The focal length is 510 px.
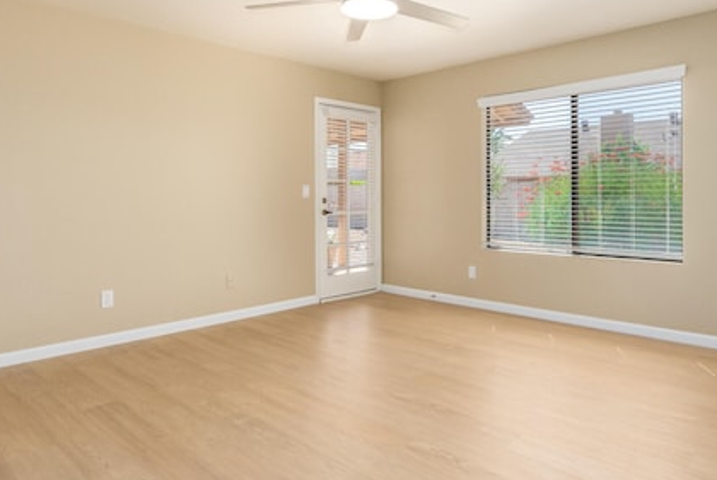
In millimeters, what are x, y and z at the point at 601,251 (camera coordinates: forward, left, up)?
(4055, -2038, -97)

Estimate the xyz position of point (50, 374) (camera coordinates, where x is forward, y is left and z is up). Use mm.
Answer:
(3484, 1887, -816)

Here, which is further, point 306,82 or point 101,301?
point 306,82

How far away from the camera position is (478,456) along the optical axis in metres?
2.22

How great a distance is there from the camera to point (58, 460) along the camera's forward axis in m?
2.40

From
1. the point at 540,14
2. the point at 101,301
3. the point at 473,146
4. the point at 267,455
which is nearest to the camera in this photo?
the point at 267,455

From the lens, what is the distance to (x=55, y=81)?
12.2ft

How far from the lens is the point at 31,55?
11.8 ft

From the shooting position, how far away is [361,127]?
5644 millimetres

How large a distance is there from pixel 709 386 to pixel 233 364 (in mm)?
2935

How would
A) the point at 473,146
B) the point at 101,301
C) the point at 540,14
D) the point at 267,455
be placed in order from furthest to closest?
the point at 473,146 > the point at 101,301 > the point at 540,14 > the point at 267,455

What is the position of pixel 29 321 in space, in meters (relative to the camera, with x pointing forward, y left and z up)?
(3.77, 2.19, -0.53)

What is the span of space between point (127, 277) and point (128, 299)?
0.17 metres

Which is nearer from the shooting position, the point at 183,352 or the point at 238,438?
the point at 238,438

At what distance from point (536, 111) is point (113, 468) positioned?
3.96 meters

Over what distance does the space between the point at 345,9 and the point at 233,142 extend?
2.32 meters

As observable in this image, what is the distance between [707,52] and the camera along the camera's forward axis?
10.8 ft

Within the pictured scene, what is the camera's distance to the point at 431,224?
5.38 m

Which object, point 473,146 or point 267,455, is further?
point 473,146

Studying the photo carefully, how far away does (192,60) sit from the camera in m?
4.34

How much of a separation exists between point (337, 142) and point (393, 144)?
0.67m

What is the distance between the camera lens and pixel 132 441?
8.32ft

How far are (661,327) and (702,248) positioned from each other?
68 cm
